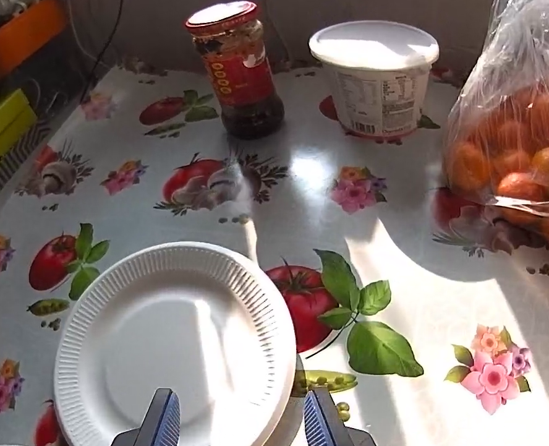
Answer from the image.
Tell me the distance from the camera to pixel <513, 193>.

approximately 9.5 in

With pixel <244, 288> as zero, what's the depth of pixel <167, 232>?

approximately 2.8 in

From where this photo was taken, how far away is pixel <339, 287>?

approximately 10.0 in

Say how far pixel <339, 287> is from pixel <513, 193>.

approximately 5.9 in

